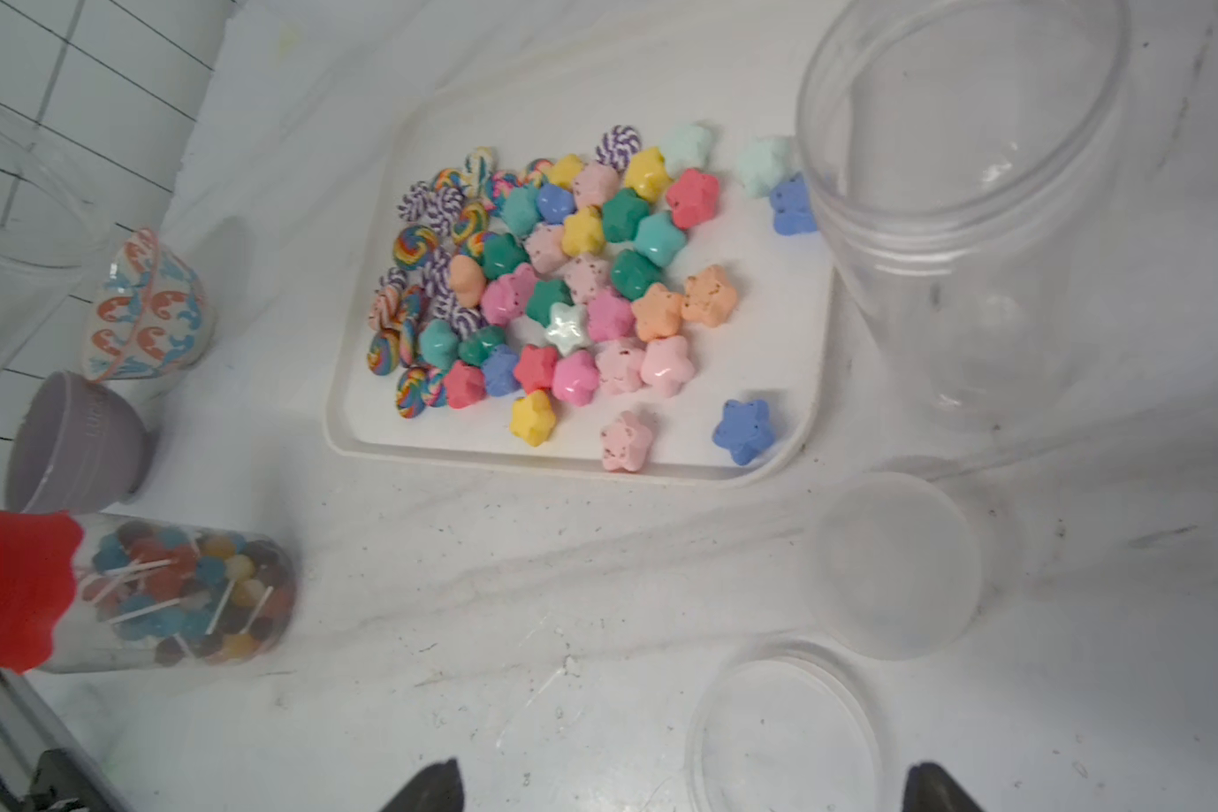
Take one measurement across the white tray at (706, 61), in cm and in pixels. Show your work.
Real span ≈ 22.9 cm
Edges: (569, 472), (606, 20)
Apparent span = √((606 − 569)² + (472 − 20)²) = 454 px
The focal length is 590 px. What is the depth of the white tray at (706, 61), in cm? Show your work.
Depth = focal length × real span / apparent span = 590 × 22.9 / 454 = 29.8 cm
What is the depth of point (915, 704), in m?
0.18
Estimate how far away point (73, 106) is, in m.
0.58
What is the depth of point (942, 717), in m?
0.18
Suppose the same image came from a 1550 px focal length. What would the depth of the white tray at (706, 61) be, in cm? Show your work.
Depth = focal length × real span / apparent span = 1550 × 22.9 / 454 = 78.2 cm
